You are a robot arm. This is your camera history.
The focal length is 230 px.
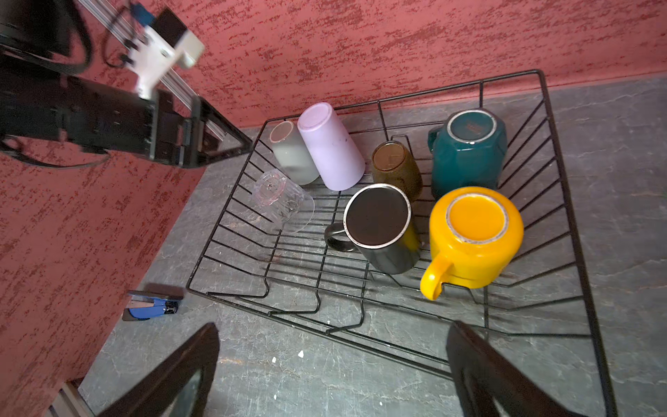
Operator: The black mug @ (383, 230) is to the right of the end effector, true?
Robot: yes
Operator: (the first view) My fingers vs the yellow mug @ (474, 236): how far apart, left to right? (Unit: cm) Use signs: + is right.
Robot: 13.7
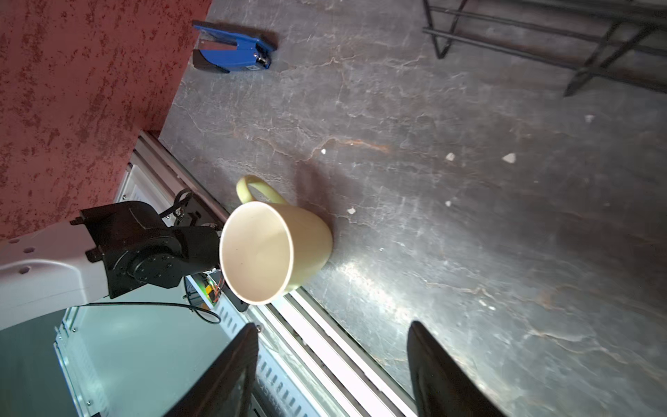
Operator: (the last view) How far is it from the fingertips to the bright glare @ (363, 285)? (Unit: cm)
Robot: 17.9
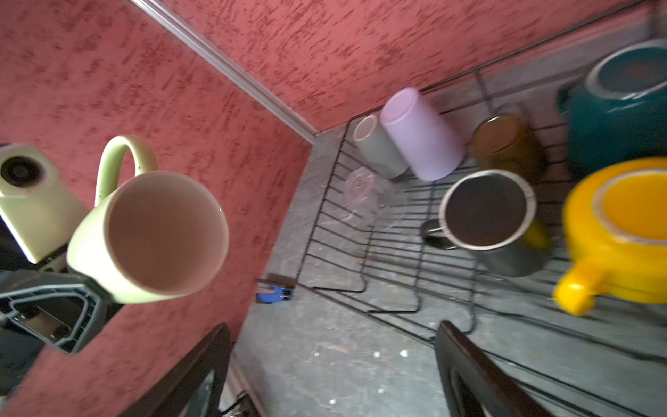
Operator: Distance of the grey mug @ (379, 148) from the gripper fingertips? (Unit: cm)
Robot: 36.5
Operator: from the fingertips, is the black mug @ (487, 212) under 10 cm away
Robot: no
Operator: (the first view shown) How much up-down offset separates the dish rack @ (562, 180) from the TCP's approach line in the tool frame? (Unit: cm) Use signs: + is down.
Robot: -0.6
